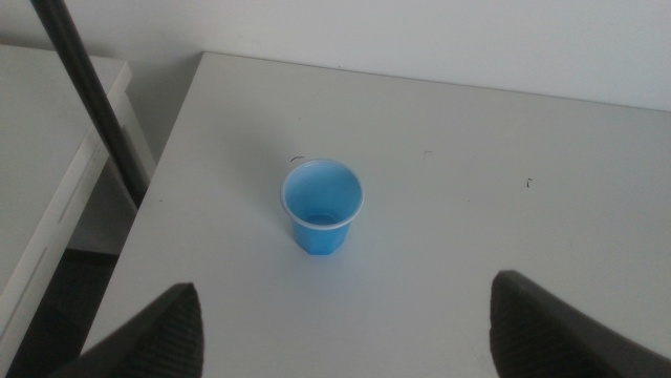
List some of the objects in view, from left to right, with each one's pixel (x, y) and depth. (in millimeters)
1. black metal pole: [53, 15]; 324 mm
2. blue plastic cup: [321, 198]; 460 mm

